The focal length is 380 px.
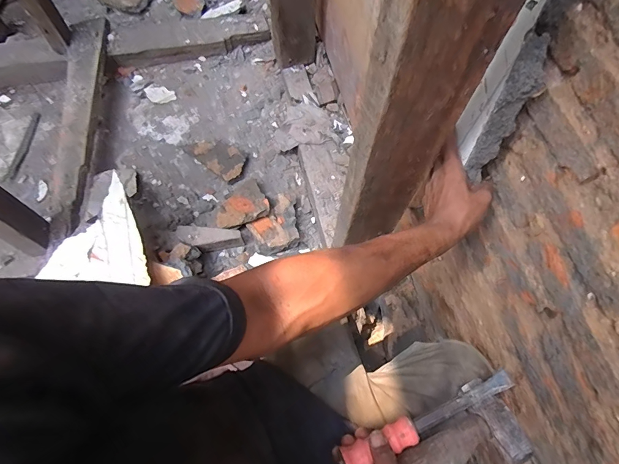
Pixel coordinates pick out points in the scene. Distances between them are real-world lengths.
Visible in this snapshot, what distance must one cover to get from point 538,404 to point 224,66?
1.227 meters

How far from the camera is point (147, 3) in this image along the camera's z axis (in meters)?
1.341

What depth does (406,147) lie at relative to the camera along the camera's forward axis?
1.424ft

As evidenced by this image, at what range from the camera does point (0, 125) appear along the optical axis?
1161mm

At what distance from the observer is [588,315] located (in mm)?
407

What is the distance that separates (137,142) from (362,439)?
1006mm

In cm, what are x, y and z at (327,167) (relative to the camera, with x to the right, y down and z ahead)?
(4.9, -17.3, 100.9)

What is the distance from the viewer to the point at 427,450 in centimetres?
43.8

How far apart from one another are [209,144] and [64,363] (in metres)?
0.958

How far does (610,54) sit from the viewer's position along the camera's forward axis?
315mm

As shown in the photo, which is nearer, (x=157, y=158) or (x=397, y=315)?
(x=397, y=315)

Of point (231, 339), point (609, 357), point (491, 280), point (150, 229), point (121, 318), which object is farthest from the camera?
point (150, 229)

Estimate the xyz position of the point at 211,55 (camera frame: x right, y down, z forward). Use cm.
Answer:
(-31.9, -58.0, 125.4)

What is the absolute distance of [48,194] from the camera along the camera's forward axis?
1.043 metres

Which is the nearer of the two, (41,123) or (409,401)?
(409,401)

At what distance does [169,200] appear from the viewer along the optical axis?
1.044m

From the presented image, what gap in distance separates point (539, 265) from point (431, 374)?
0.211 metres

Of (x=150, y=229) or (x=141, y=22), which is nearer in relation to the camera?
(x=150, y=229)

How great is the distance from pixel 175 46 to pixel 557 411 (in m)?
1.312

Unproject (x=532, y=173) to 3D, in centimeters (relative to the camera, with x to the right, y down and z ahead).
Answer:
(27.1, -7.1, 44.4)

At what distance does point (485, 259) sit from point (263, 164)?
2.286 ft

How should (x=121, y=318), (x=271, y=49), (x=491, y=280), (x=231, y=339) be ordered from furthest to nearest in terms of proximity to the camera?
(x=271, y=49) → (x=491, y=280) → (x=231, y=339) → (x=121, y=318)

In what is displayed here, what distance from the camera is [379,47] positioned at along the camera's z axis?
329 mm
